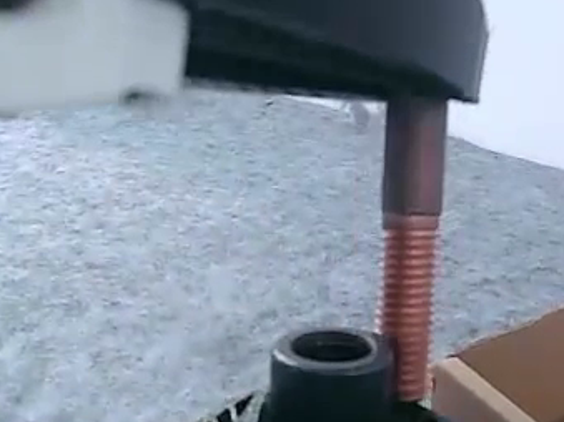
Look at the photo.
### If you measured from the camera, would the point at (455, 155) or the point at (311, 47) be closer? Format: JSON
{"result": "point at (311, 47)"}

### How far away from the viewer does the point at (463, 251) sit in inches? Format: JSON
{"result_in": 12.7}

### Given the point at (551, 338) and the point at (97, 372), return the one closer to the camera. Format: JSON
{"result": "point at (551, 338)"}

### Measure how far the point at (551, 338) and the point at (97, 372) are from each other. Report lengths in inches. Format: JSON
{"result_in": 5.2}

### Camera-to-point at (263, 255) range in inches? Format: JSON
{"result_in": 12.1}

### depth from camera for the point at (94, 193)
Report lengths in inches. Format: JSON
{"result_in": 14.6}

